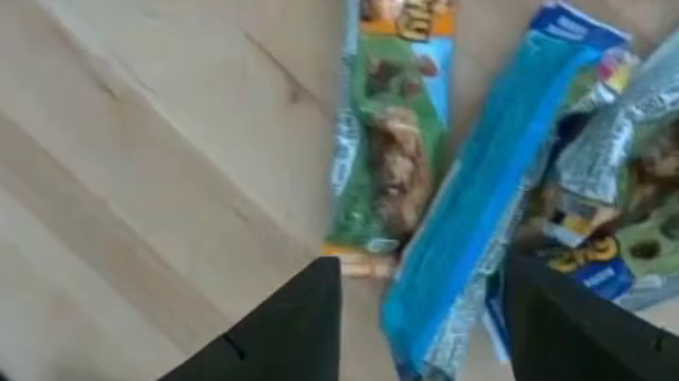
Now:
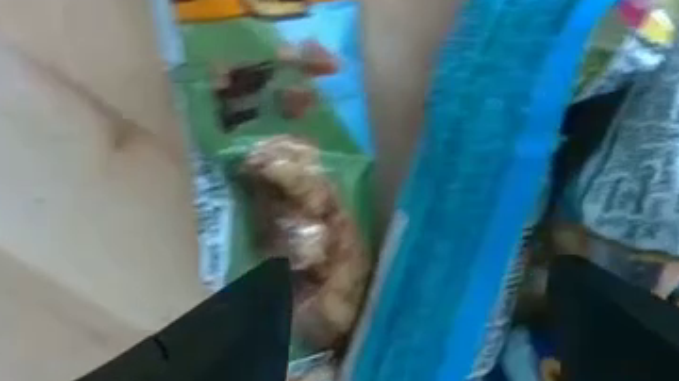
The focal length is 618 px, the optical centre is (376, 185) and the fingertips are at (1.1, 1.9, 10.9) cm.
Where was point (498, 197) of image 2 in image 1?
[515, 150]
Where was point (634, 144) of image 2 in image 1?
[594, 141]
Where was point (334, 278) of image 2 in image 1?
[412, 193]
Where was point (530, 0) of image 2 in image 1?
[547, 54]
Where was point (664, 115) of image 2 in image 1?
[610, 126]
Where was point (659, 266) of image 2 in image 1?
[595, 209]
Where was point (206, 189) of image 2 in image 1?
[344, 131]
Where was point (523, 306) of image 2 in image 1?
[517, 233]
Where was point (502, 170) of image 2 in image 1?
[517, 141]
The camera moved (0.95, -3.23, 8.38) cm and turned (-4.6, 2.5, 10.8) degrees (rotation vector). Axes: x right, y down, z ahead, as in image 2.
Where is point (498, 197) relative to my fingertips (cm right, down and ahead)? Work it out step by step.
Match in image 1: (515, 150)
Lens distortion: small
With the camera's turn undone = (515, 150) rotated by (4.6, -2.5, -10.8) degrees = (475, 78)
Parallax in y = 78 - 197 = -119 px
Pixels from centre = 78 - 185 = -107 px
Depth = (focal length × move down - pixels from centre × move ahead) / parallax = (618 × (-3.23) - (-107) × 8.38) / (-119) = (-1996.14 - (-896.66)) / (-119) = -1099.48 / (-119) = 9.2 cm
Right of the camera = (x - centre x) × depth / focal length = (498 - 376) × 9.2 / 618 = 1.8 cm
Down from the camera = (y - centre y) × depth / focal length = (197 - 185) × 9.2 / 618 = 0.2 cm
Offset = (right, down, depth) - fingertips = (1.8, 0.2, 9.2) - (1.1, 1.9, 10.9) = (0.7, -1.7, -1.7) cm
Would the fingertips close on that exact spot? no
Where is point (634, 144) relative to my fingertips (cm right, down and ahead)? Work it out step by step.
Match in image 1: (594, 141)
Lens distortion: small
With the camera's turn undone = (594, 141) rotated by (4.6, -2.5, -10.8) degrees = (550, 54)
Parallax in y = 54 - 144 = -90 px
Pixels from centre = 54 - 185 = -131 px
Depth = (focal length × move down - pixels from centre × move ahead) / parallax = (618 × (-3.23) - (-131) × 8.38) / (-90) = (-1996.14 - (-1097.78)) / (-90) = -898.36 / (-90) = 10.0 cm
Right of the camera = (x - centre x) × depth / focal length = (634 - 376) × 10.0 / 618 = 4.2 cm
Down from the camera = (y - centre y) × depth / focal length = (144 - 185) × 10.0 / 618 = -0.7 cm
Offset = (right, down, depth) - fingertips = (4.2, -0.7, 10.0) - (1.1, 1.9, 10.9) = (3.1, -2.6, -0.9) cm
Would the fingertips close on that exact spot? no
